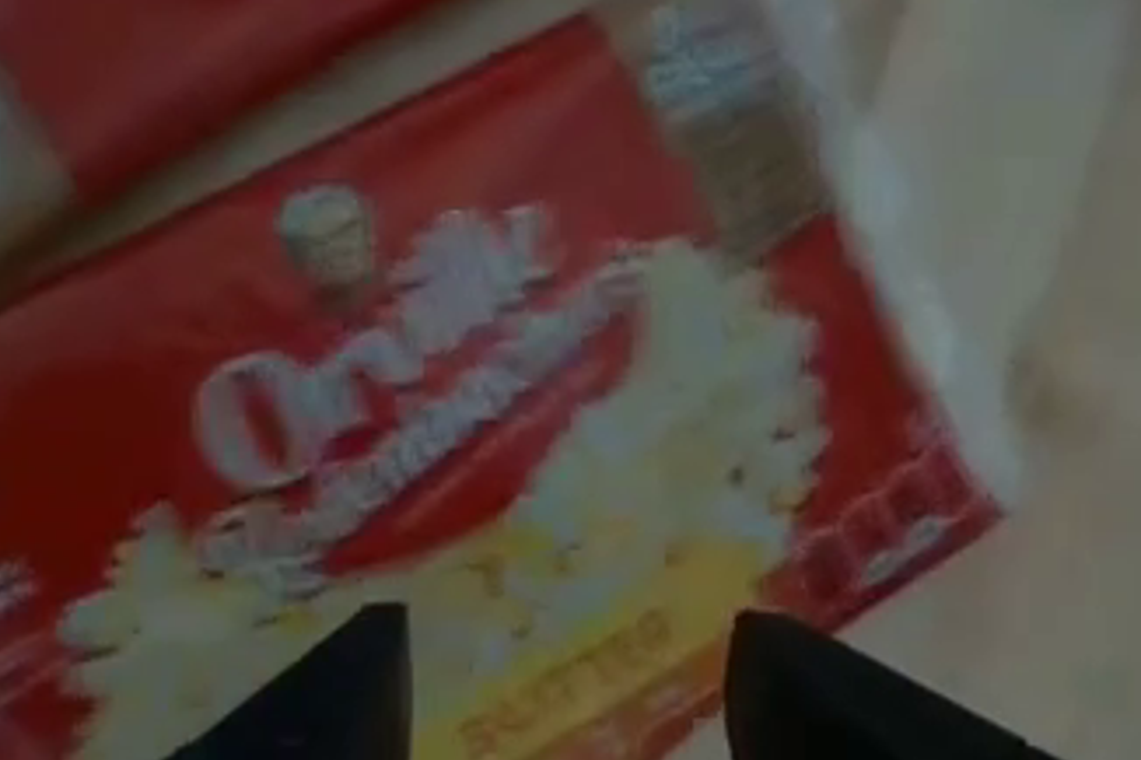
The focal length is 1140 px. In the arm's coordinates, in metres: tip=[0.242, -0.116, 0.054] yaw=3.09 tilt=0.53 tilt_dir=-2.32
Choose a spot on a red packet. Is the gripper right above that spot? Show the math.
Red packet: at (369, 506)
Spot straight below the gripper: (436, 622)
Gap right in the picture ≈ -0.010 m
Gap up in the picture ≈ 0.016 m
Picture right, in the arm's axes = (cos(yaw), sin(yaw)) = (cos(3.09), sin(3.09)) = (-0.999, 0.052)
Picture up, in the arm's axes = (-sin(yaw), cos(yaw)) = (-0.052, -0.999)
Move = gap right × picture right + gap up × picture up = -0.010 × (-0.999, 0.052) + 0.016 × (-0.052, -0.999) = (0.009, -0.017) m
Target = tip + move = (0.242, -0.116) + (0.009, -0.017) = (0.251, -0.133) m
Distance to move = √(0.009² + (-0.017)²) = 0.019 m
Lined up (within 0.02 m)? 0.019 < 0.02, so yes
